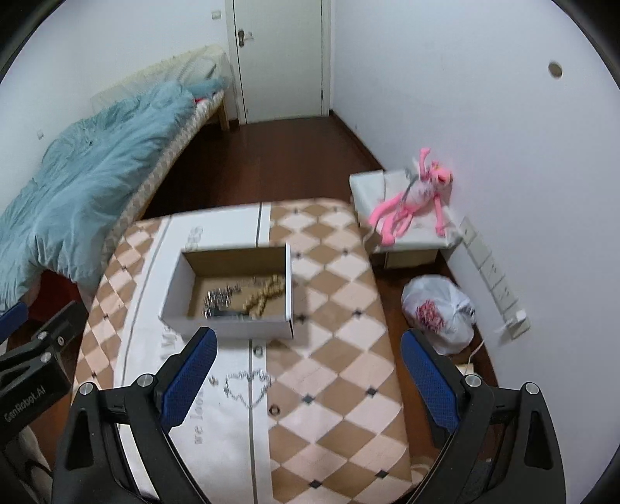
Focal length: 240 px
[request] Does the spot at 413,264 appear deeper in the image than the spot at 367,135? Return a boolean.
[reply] false
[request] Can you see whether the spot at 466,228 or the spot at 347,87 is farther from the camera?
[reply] spot at 347,87
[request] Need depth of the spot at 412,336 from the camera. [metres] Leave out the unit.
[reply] 0.097
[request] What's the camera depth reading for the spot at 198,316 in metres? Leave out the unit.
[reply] 0.350
